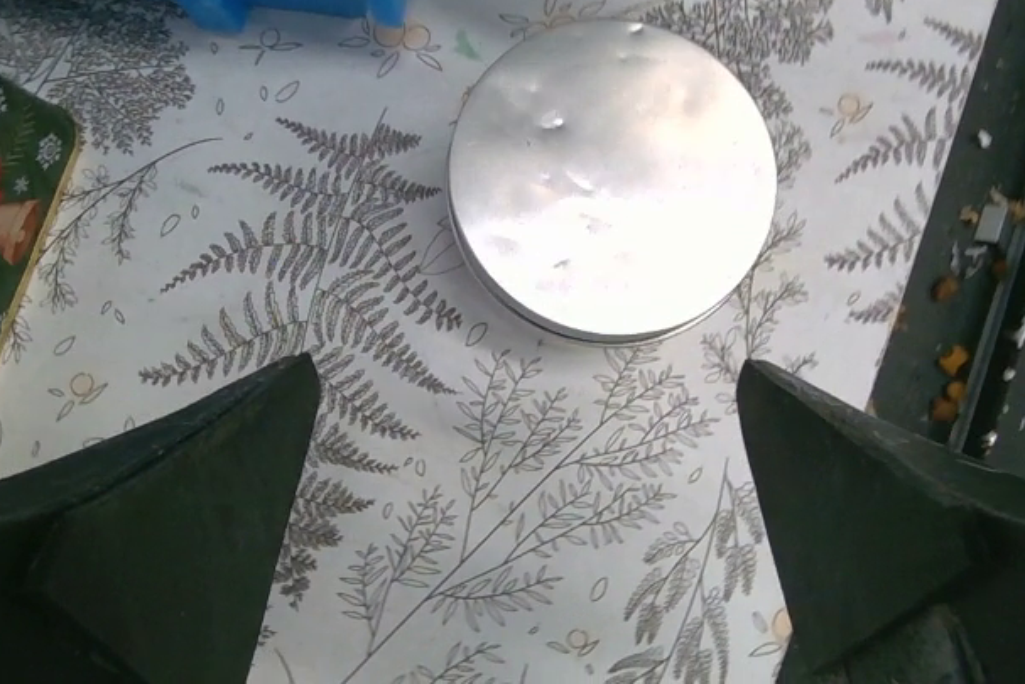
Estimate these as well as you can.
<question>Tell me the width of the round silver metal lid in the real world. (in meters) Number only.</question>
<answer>0.080</answer>
